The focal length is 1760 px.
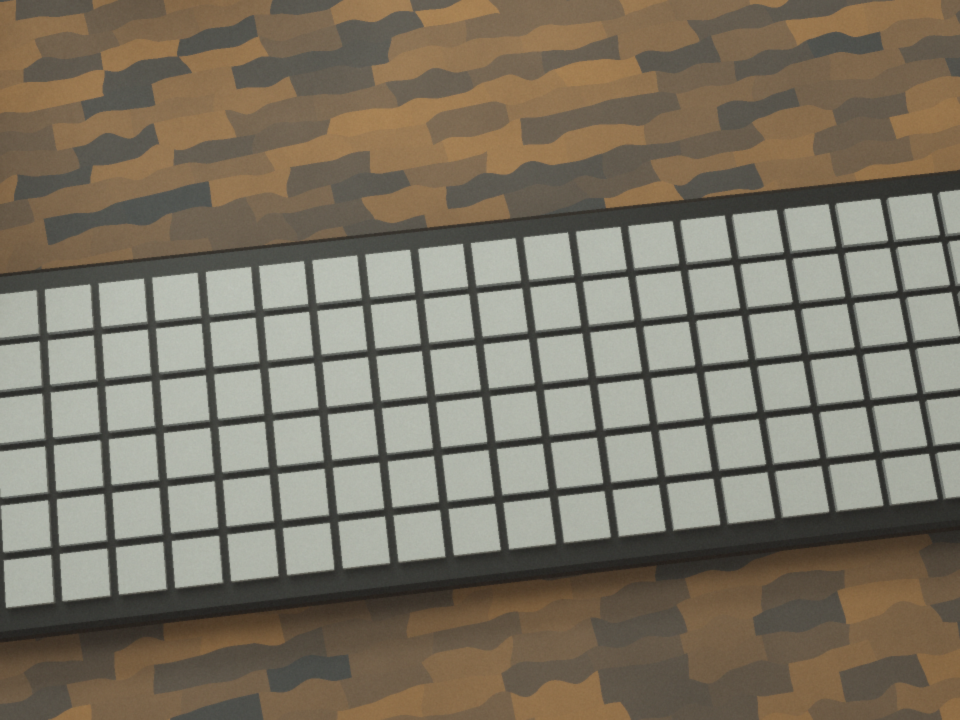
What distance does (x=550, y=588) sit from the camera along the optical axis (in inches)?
24.16

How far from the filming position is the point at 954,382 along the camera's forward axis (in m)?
0.62

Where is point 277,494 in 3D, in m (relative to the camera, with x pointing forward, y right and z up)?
(0.607, -0.070, -0.046)

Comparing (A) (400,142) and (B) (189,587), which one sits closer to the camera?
(B) (189,587)

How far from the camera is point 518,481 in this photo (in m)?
0.61

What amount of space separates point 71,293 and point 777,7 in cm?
28.7

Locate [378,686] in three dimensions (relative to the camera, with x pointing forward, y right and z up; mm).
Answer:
(604, -35, -112)

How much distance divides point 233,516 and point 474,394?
9.4cm

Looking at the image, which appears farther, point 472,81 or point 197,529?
point 472,81

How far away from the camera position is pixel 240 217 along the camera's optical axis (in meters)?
0.65

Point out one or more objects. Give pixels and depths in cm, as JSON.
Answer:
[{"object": "keyboard", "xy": [478, 404], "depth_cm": 61.3}]

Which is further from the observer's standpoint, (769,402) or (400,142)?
(400,142)

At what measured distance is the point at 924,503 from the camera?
60.9 cm

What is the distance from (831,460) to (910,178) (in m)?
0.11

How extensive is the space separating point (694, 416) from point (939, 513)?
91 millimetres

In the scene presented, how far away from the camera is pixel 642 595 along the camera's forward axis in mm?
613

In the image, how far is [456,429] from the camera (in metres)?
0.61

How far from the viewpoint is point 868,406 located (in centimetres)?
61.8
